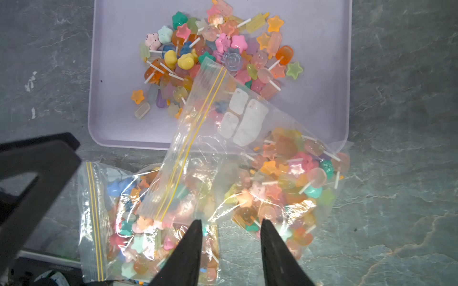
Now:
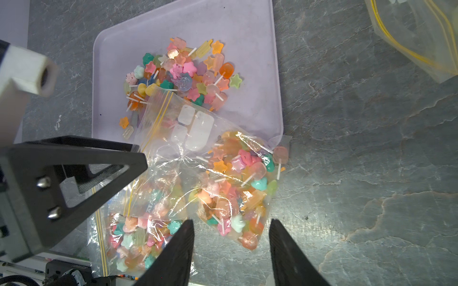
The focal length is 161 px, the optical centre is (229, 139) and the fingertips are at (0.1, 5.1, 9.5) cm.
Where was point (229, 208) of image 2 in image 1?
[276, 215]
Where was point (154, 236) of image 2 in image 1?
[177, 240]
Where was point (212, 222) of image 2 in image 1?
[253, 228]
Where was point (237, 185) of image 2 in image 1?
[290, 191]
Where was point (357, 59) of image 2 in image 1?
[431, 70]
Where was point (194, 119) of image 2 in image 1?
[246, 108]
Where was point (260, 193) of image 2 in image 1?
[315, 201]
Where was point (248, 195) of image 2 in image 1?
[310, 205]
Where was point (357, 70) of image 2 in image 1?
[430, 83]
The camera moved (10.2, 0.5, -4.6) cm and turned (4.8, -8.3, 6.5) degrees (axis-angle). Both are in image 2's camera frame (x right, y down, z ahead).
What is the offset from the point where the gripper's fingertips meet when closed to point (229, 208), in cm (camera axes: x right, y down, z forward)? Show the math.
Match in image 1: (276, 215)
Lens distortion: small
Without the rotation = (276, 215) rotated by (-4.8, 8.3, -6.5) degrees = (316, 230)
Shift in x = 316 - 229 = 87 px
Pixels from centre = 316 - 229 = 87 px
Depth = (focal length × move right - pixels from centre × move ahead) / shift = (161 × 10.2 - 87 × (-4.6)) / 87 = (1642.2 - (-400.2)) / 87 = 2042.4 / 87 = 23.5 cm
Right of the camera ≈ 0.0 cm
Down from the camera ≈ 9.3 cm
From the fingertips = (right, down, depth) - fingertips = (0.0, 9.3, 23.5) - (0.1, 5.1, 9.5) = (-0.1, 4.2, 14.0) cm
Is that point where the fingertips would close? no
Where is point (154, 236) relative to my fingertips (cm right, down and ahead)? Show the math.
Match in image 1: (177, 240)
Lens distortion: small
Without the rotation = (177, 240) rotated by (-4.8, 8.3, -6.5) degrees = (212, 260)
Shift in x = 212 - 154 = 58 px
Pixels from centre = 212 - 229 = -17 px
Depth = (focal length × move right - pixels from centre × move ahead) / shift = (161 × 10.2 - (-17) × (-4.6)) / 58 = (1642.2 - 78.2) / 58 = 1564 / 58 = 27.0 cm
Right of the camera ≈ -12.5 cm
Down from the camera ≈ 15.2 cm
From the fingertips = (right, down, depth) - fingertips = (-12.5, 15.2, 27.0) - (0.1, 5.1, 9.5) = (-12.6, 10.1, 17.5) cm
Is that point where the fingertips would close? no
